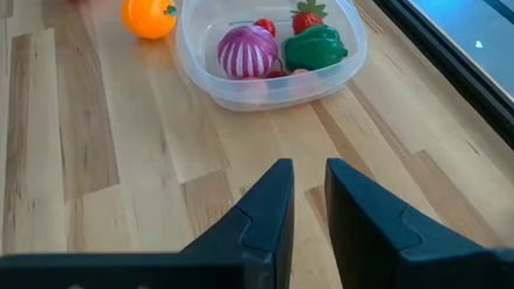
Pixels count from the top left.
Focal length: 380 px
Q1. Would a leftward swipe starting at the green pepper @ [315, 50], as seen by the camera, head toward the orange toy fruit @ [148, 9]?
A1. yes

Q2. For a person standing opposite the camera and facing it, which side of the orange toy fruit @ [148, 9] is the magenta onion on from their point of view, left or right?
A2. left

